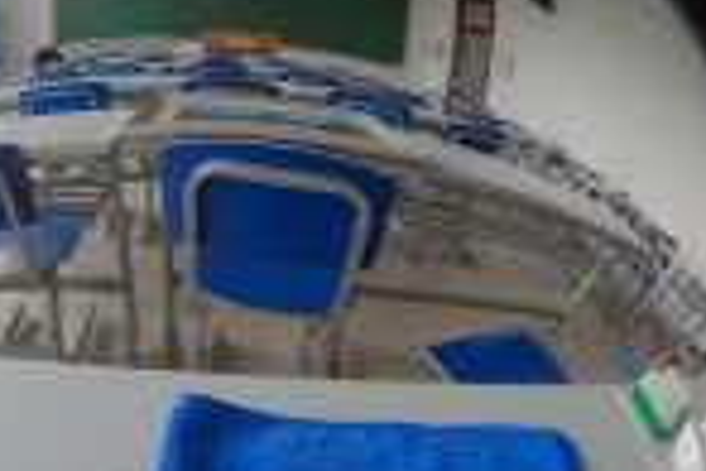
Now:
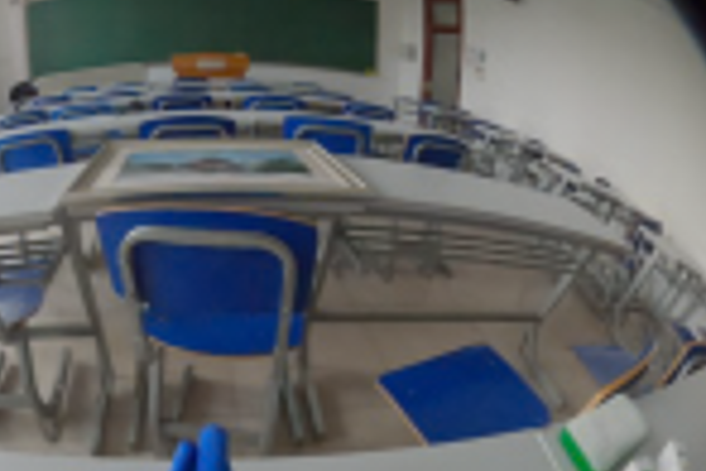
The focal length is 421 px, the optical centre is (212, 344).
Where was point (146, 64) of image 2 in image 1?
[174, 38]
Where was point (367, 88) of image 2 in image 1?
[395, 79]
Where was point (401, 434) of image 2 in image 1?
hidden
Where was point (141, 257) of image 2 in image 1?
[205, 196]
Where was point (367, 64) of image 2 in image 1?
[395, 57]
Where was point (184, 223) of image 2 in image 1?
[262, 161]
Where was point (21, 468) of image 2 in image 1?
[116, 383]
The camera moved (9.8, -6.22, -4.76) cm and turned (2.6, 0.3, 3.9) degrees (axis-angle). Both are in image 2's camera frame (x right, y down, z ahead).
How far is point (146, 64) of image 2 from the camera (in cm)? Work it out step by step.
Match in image 1: (174, 38)
Lens distortion: too large to triangulate
Depth by eye ≈ 523.9 cm
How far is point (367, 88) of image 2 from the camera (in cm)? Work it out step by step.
Match in image 1: (395, 79)
Lens distortion: too large to triangulate
Depth by eye ≈ 567.8 cm
